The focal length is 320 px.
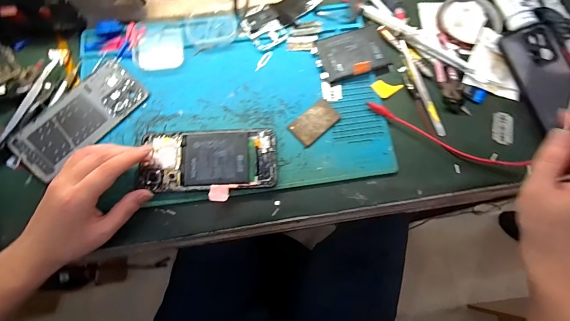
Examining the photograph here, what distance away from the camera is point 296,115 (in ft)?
1.334

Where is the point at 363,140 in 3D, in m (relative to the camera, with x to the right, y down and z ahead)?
(0.097, -0.025, 0.399)

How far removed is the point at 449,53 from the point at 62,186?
48.0cm

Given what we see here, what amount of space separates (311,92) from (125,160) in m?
0.232

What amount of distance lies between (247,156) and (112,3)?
27.4 centimetres

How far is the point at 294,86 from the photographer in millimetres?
419

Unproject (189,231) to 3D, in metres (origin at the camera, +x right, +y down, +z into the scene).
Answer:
(-0.109, 0.081, 0.369)

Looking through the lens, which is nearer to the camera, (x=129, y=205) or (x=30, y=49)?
(x=129, y=205)

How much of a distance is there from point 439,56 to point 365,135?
15.3 cm

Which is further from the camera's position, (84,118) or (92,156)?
(84,118)

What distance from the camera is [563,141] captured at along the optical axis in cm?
29.9

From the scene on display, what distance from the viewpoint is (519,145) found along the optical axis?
1.293 feet

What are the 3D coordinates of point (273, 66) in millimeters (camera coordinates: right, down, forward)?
(-15, -124, 428)

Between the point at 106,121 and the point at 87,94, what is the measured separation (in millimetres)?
43

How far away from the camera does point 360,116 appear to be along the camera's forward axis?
0.407 m

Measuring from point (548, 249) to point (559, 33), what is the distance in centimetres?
29.4

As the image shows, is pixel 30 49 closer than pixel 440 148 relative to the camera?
No

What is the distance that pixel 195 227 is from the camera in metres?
0.370

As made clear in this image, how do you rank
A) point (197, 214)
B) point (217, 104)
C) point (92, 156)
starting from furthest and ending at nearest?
point (217, 104), point (197, 214), point (92, 156)

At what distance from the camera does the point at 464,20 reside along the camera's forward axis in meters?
0.456

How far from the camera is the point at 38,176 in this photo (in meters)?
0.375

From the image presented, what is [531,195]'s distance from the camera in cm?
31.1

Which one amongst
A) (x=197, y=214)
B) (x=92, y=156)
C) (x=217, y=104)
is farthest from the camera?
(x=217, y=104)
